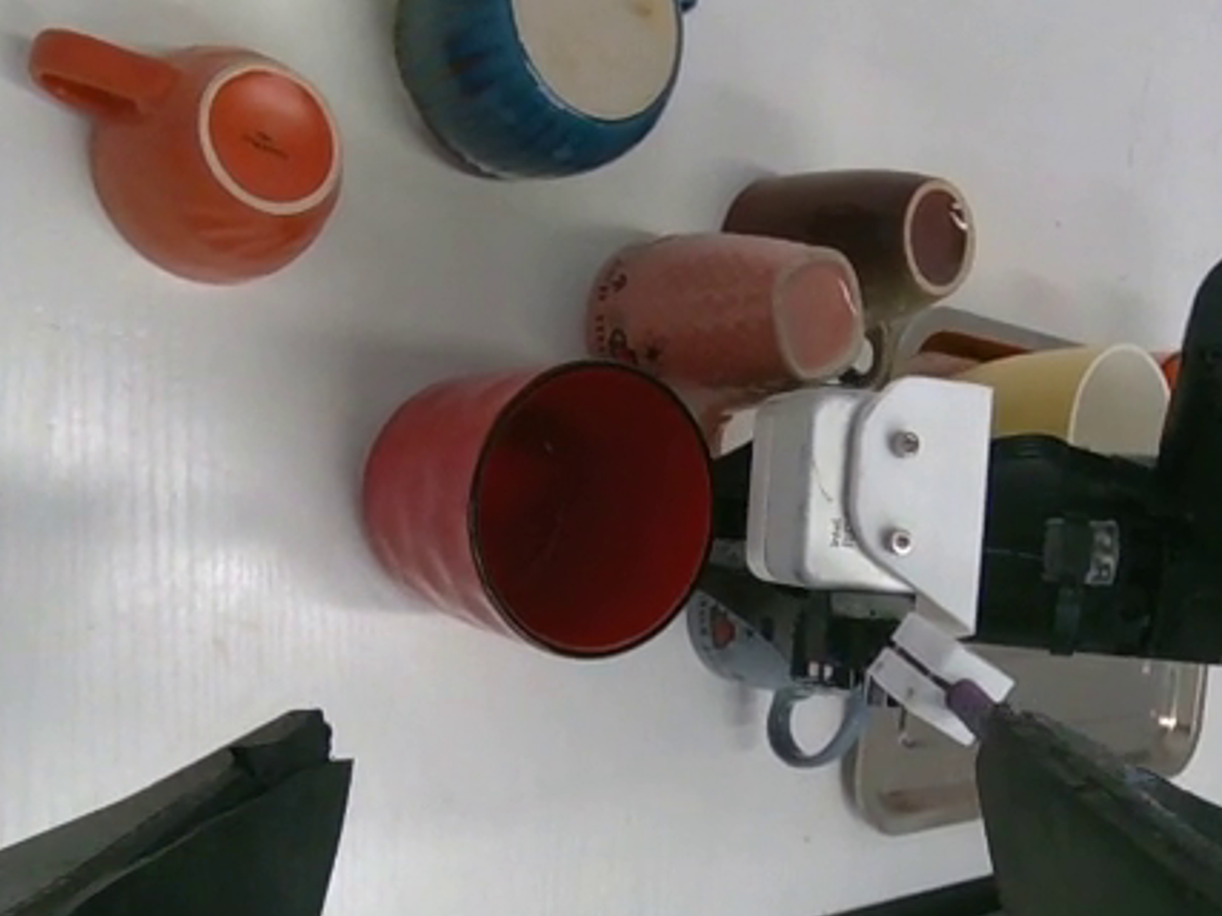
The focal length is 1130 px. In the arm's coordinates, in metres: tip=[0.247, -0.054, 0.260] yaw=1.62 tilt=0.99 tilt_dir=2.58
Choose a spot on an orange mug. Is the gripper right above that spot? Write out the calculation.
Orange mug: at (210, 161)
Going straight down, the gripper lands at: (132, 581)
Gap right in the image ≈ 0.009 m
Gap up in the image ≈ 0.110 m
Image right, in the arm's axes = (cos(yaw), sin(yaw)) = (cos(1.62), sin(1.62)) = (-0.049, 0.999)
Image up, in the arm's axes = (-sin(yaw), cos(yaw)) = (-0.999, -0.049)
Move = gap right × image right + gap up × image up = 0.009 × (-0.049, 0.999) + 0.110 × (-0.999, -0.049) = (-0.110, 0.004) m
Target = tip + move = (0.247, -0.054) + (-0.110, 0.004) = (0.137, -0.050) m
Distance to move = √((-0.110)² + 0.004²) = 0.110 m
Lined up (within 0.02 m)? 0.110 ≥ 0.02, so no
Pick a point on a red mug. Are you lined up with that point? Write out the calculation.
Red mug: at (548, 508)
Going straight down, the gripper lands at: (132, 581)
Gap right in the image ≈ 0.142 m
Gap up in the image ≈ 0.017 m
Image right, in the arm's axes = (cos(yaw), sin(yaw)) = (cos(1.62), sin(1.62)) = (-0.049, 0.999)
Image up, in the arm's axes = (-sin(yaw), cos(yaw)) = (-0.999, -0.049)
Move = gap right × image right + gap up × image up = 0.142 × (-0.049, 0.999) + 0.017 × (-0.999, -0.049) = (-0.024, 0.141) m
Target = tip + move = (0.247, -0.054) + (-0.024, 0.141) = (0.223, 0.087) m
Distance to move = √((-0.024)² + 0.141²) = 0.143 m
Lined up (within 0.02 m)? 0.143 ≥ 0.02, so no
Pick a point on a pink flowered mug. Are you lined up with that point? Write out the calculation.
Pink flowered mug: at (725, 313)
Going straight down, the gripper lands at: (132, 581)
Gap right in the image ≈ 0.168 m
Gap up in the image ≈ 0.082 m
Image right, in the arm's axes = (cos(yaw), sin(yaw)) = (cos(1.62), sin(1.62)) = (-0.049, 0.999)
Image up, in the arm's axes = (-sin(yaw), cos(yaw)) = (-0.999, -0.049)
Move = gap right × image right + gap up × image up = 0.168 × (-0.049, 0.999) + 0.082 × (-0.999, -0.049) = (-0.090, 0.164) m
Target = tip + move = (0.247, -0.054) + (-0.090, 0.164) = (0.157, 0.110) m
Distance to move = √((-0.090)² + 0.164²) = 0.187 m
Lined up (within 0.02 m)? 0.187 ≥ 0.02, so no
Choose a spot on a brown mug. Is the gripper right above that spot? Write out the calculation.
Brown mug: at (868, 227)
Going straight down, the gripper lands at: (132, 581)
Gap right in the image ≈ 0.236 m
Gap up in the image ≈ 0.118 m
Image right, in the arm's axes = (cos(yaw), sin(yaw)) = (cos(1.62), sin(1.62)) = (-0.049, 0.999)
Image up, in the arm's axes = (-sin(yaw), cos(yaw)) = (-0.999, -0.049)
Move = gap right × image right + gap up × image up = 0.236 × (-0.049, 0.999) + 0.118 × (-0.999, -0.049) = (-0.129, 0.230) m
Target = tip + move = (0.247, -0.054) + (-0.129, 0.230) = (0.118, 0.176) m
Distance to move = √((-0.129)² + 0.230²) = 0.264 m
Lined up (within 0.02 m)? 0.264 ≥ 0.02, so no
